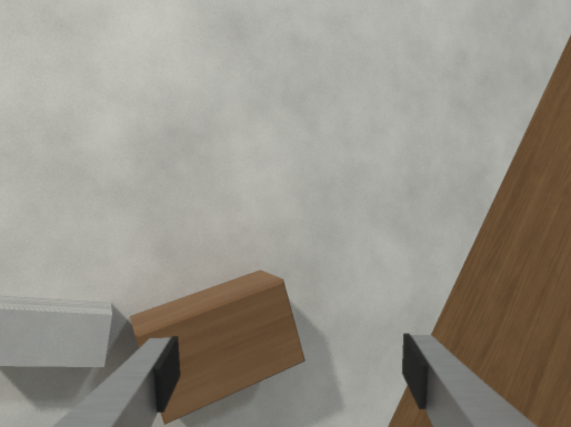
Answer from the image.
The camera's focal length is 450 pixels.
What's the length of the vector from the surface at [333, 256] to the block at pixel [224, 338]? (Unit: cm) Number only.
9.8
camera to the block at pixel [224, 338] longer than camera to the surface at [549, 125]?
No
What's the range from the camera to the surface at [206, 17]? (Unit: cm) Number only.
26.0
